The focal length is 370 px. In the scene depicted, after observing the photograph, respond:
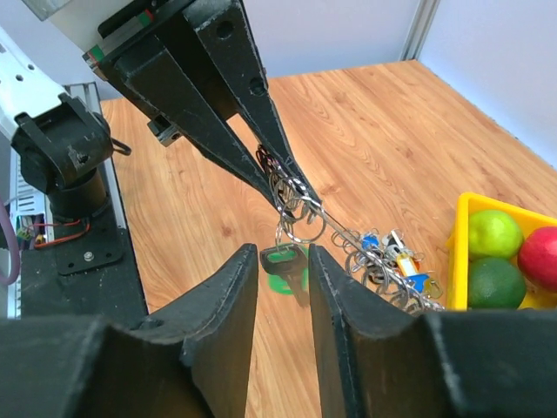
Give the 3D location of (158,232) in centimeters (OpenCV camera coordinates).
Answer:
(-15.2, 2.9, 48.0)

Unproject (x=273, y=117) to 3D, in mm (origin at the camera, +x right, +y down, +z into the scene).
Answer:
(-2, -45, 187)

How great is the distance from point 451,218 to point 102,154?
0.473 metres

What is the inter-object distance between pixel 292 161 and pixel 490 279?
323mm

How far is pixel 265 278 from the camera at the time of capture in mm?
448

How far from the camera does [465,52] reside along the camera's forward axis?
2.580 ft

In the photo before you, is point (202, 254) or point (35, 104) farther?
point (202, 254)

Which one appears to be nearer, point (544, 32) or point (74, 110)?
point (74, 110)

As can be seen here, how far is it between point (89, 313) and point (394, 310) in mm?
399

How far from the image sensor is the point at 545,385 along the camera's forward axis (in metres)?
0.029

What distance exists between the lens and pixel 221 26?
152mm

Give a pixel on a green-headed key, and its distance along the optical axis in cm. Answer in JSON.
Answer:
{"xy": [286, 259], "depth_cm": 19.4}

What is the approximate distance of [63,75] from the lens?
664 millimetres

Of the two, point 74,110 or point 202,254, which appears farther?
point 202,254

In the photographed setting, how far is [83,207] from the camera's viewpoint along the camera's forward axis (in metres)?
0.450

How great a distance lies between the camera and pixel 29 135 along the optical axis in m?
0.356

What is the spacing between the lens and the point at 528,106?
69.0cm
